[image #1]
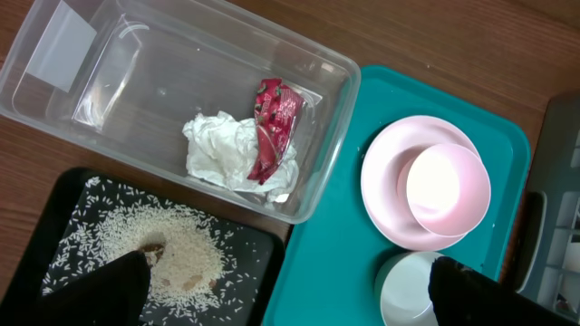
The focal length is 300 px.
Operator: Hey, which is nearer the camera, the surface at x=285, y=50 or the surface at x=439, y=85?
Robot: the surface at x=285, y=50
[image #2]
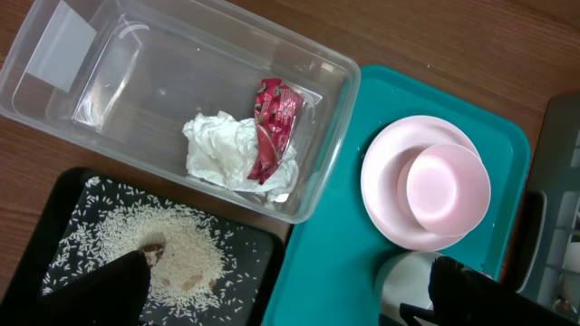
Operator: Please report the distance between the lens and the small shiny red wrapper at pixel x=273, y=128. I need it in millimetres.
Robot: 351 millimetres
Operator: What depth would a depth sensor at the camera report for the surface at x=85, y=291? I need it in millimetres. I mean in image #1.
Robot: 67 millimetres
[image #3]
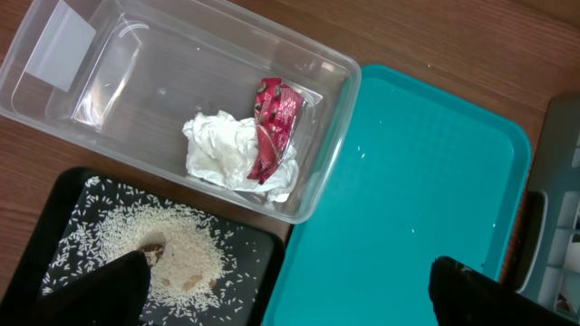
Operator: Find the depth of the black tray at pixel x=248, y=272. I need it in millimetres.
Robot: 380 millimetres
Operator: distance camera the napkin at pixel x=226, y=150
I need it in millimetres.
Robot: 339 millimetres
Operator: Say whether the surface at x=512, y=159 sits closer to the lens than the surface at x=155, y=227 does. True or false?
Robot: false
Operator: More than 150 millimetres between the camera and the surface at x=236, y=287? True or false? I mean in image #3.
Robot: true
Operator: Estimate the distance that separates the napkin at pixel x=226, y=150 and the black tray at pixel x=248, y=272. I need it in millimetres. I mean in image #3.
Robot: 161 millimetres
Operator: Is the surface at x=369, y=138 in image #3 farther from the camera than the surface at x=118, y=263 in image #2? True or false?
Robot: true
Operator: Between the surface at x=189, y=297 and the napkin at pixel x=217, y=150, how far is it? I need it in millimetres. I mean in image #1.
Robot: 189 millimetres
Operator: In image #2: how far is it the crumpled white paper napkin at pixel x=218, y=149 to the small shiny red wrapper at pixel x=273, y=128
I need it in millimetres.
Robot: 68 millimetres
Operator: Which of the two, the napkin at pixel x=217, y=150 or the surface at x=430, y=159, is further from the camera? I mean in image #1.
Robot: the surface at x=430, y=159
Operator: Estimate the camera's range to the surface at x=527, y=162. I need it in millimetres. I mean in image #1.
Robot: 433 millimetres
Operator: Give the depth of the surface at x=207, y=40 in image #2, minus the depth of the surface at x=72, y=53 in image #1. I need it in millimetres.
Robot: 54 millimetres
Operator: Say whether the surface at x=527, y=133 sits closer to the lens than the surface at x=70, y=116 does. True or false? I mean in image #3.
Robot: false
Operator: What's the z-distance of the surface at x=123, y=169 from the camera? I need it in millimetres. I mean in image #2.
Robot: 369 millimetres
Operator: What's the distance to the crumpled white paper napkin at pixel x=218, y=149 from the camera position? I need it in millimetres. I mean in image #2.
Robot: 339 millimetres
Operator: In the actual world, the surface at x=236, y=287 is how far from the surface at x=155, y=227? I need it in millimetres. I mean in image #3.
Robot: 127 millimetres
